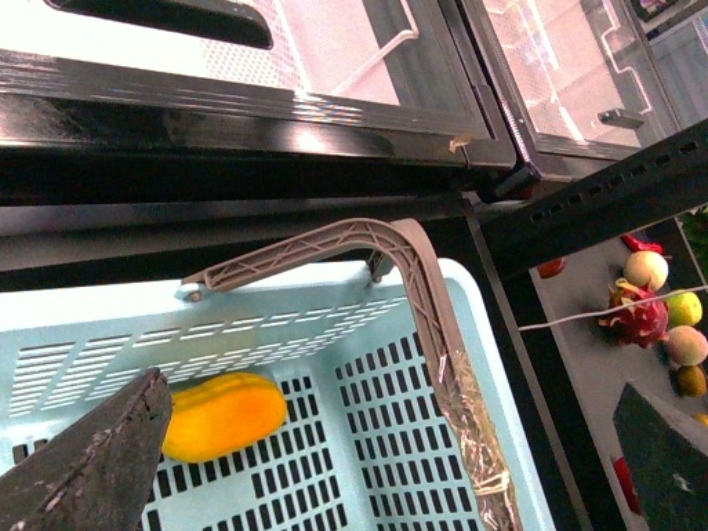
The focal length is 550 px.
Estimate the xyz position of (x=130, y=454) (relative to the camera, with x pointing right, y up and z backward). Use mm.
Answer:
(-34, -29, -81)

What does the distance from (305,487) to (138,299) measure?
0.32 m

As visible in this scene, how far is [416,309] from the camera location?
0.788ft

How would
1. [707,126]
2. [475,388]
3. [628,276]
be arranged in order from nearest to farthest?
[475,388]
[707,126]
[628,276]

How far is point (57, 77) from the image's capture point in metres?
0.32

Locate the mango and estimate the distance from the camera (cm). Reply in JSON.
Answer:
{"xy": [222, 417], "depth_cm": 43.3}

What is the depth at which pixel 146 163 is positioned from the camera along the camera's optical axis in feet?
1.17

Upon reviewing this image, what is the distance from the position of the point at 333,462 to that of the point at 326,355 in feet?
0.36

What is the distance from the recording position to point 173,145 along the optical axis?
14.10 inches

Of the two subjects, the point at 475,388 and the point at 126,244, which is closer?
the point at 475,388

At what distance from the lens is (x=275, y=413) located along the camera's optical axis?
47.2 cm

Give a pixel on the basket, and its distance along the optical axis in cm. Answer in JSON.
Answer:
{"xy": [354, 392], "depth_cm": 55.1}

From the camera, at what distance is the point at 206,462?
0.47 m

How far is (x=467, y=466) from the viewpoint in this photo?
21.9 centimetres

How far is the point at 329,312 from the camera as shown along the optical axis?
16.31 inches

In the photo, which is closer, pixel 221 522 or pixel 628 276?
pixel 221 522

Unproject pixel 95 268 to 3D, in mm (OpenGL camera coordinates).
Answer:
(-190, -2, -399)

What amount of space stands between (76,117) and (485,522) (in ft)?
0.99

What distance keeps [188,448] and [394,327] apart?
0.677 feet
